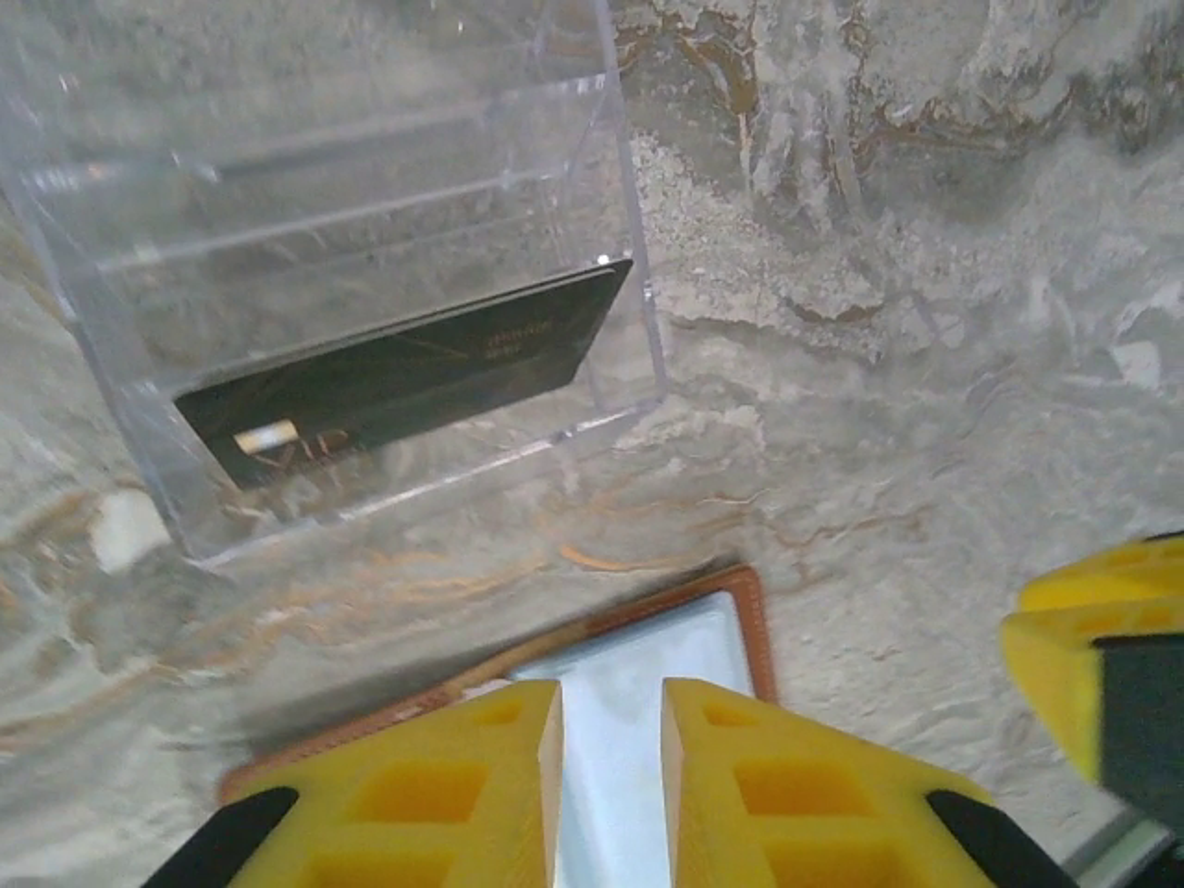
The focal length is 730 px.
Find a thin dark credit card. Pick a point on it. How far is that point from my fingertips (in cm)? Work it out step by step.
Where the fingertips would meet: pixel (611, 718), depth ~ 9.3 cm
Thin dark credit card: pixel (389, 387), depth ~ 15.2 cm
Forward = object depth - fingertip depth = 15.2 - 9.3 = 5.9 cm
Right of the fingertips ~ -4.6 cm
Down from the fingertips ~ -4.7 cm
Straight-line distance = sqrt(forward**2 + right**2 + down**2) = sqrt(5.9**2 + (-4.6)**2 + (-4.7)**2) = 8.8 cm
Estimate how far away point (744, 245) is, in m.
0.221
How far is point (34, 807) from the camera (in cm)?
16.5
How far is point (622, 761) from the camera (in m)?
0.209
